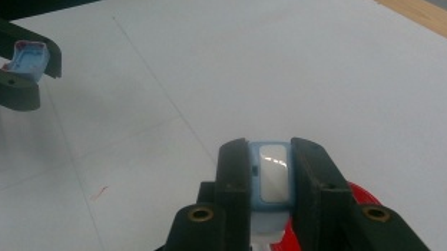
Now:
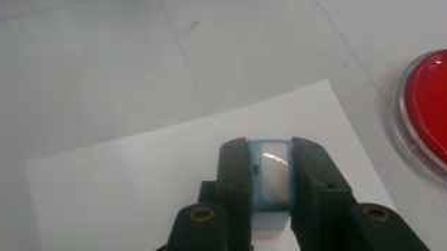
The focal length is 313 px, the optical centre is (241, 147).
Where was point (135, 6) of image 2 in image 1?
[55, 183]
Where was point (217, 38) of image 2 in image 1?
[121, 199]
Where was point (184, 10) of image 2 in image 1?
[95, 179]
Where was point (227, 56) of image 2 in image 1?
[128, 215]
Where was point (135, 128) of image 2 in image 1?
out of view
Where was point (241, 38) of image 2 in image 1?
[141, 195]
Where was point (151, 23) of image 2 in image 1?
[67, 196]
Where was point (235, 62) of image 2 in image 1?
[135, 219]
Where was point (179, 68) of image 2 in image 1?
[88, 233]
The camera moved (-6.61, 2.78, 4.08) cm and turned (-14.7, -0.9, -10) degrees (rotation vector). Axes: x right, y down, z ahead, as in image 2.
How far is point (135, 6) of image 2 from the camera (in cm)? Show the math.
Match in image 1: (55, 183)
Lens distortion: small
With the camera's turn undone = (55, 183) rotated by (14.7, 0.9, 10) degrees = (62, 70)
Disparity in x = 62 - 135 = -73 px
Pixels from centre = 62 - 241 = -179 px
Depth = (focal length * move right - pixels from centre * move ahead) / disparity = (313 * (-6.61) - (-179) * 4.08) / (-73) = (-2068.93 - (-730.32)) / (-73) = -1338.61 / (-73) = 18.3 cm
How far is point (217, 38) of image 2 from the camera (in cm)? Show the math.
Match in image 1: (121, 199)
Lens distortion: small
With the camera's turn undone = (121, 199) rotated by (14.7, 0.9, 10) degrees = (127, 97)
Disparity in x = 127 - 217 = -90 px
Pixels from centre = 127 - 241 = -114 px
Depth = (focal length * move right - pixels from centre * move ahead) / disparity = (313 * (-6.61) - (-114) * 4.08) / (-90) = (-2068.93 - (-465.12)) / (-90) = -1603.81 / (-90) = 17.8 cm
